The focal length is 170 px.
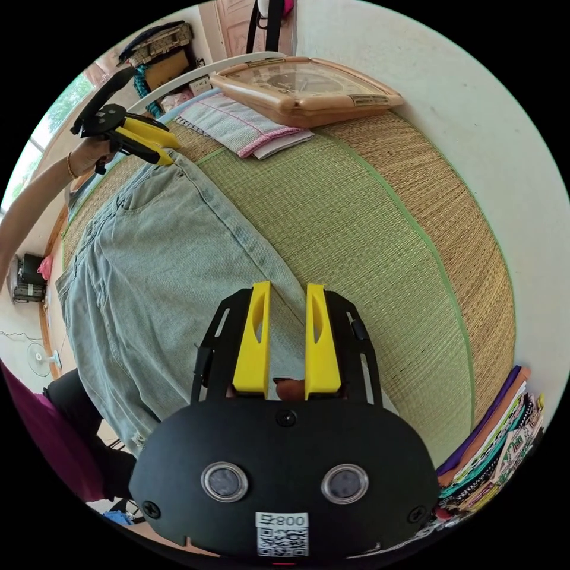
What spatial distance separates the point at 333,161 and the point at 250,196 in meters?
0.145

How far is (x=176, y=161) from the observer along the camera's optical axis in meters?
0.190

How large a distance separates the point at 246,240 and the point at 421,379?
33.0cm

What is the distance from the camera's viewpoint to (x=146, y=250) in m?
0.188

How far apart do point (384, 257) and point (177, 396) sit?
0.355 m

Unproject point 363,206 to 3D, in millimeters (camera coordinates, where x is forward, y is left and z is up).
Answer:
(207, -107, 118)

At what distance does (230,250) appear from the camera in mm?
193

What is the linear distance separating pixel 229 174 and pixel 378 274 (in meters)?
0.262

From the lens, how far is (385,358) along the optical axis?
0.194 metres

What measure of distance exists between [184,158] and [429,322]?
0.468m

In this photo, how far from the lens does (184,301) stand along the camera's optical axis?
19.0cm

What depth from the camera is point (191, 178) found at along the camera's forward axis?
19.3cm

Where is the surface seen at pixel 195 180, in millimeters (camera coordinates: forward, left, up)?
(193, 137, 162)

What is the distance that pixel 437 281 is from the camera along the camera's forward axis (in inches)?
7.79

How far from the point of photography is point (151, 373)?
18.1cm

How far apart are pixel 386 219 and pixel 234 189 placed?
226 millimetres

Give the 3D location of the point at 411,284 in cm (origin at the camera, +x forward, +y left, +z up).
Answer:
(19.9, -17.5, 0.8)

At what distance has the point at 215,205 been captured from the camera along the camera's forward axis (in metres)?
0.193
